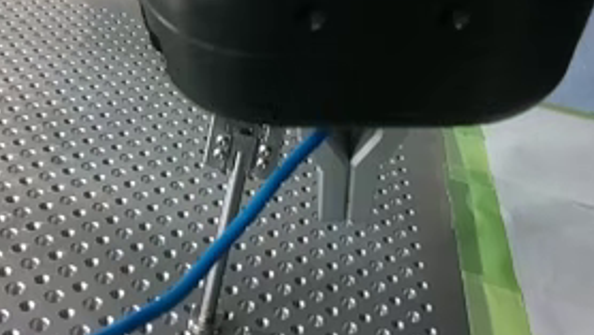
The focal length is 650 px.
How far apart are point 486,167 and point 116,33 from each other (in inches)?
14.44

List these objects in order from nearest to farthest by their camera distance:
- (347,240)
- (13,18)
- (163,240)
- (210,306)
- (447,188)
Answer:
(210,306), (163,240), (347,240), (447,188), (13,18)

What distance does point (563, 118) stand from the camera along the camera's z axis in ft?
2.381

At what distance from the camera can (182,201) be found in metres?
0.431

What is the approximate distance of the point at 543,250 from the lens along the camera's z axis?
492 millimetres

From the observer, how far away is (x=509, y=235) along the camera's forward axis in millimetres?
494

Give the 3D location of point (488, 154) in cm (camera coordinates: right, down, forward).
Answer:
(17.6, -1.2, 59.8)

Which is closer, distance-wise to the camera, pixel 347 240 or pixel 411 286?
pixel 411 286

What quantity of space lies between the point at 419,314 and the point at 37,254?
0.737ft

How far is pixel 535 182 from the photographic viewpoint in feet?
1.900

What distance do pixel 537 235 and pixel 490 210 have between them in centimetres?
4.0

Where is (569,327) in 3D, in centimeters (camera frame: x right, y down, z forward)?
(17.7, 10.4, 42.2)

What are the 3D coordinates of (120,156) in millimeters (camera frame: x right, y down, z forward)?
(-124, -8, 459)

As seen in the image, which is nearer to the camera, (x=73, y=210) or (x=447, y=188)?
(x=73, y=210)

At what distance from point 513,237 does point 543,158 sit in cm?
16.3

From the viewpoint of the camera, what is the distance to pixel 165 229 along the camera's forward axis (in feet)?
1.324

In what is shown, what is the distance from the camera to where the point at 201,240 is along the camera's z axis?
404 millimetres

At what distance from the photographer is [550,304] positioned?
438 mm

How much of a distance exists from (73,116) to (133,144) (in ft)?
0.172

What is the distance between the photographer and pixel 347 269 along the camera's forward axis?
1.353ft

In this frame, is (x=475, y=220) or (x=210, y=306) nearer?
(x=210, y=306)

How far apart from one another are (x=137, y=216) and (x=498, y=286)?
0.242m

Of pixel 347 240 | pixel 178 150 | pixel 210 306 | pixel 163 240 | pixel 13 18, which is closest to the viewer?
pixel 210 306
